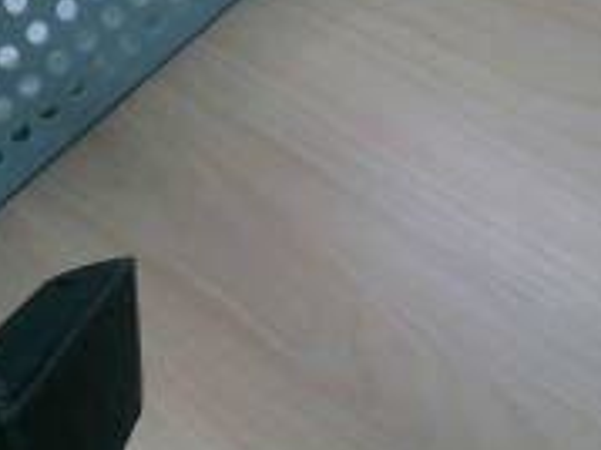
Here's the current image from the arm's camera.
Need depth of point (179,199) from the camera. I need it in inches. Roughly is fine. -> 12 inches
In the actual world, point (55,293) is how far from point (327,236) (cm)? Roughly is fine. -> 18 centimetres
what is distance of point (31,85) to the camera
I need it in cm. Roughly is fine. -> 30 centimetres
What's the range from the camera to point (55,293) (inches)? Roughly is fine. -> 3 inches
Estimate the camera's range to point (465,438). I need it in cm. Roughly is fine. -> 21 centimetres
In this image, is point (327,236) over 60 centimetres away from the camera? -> no
